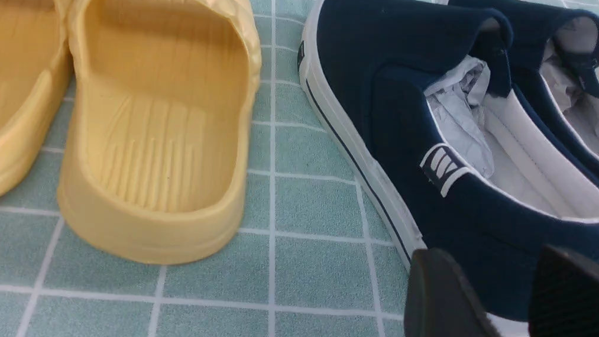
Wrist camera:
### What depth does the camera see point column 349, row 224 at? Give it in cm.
29.4

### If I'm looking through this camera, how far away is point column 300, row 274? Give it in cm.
26.7

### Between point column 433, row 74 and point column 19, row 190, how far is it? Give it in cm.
21.2

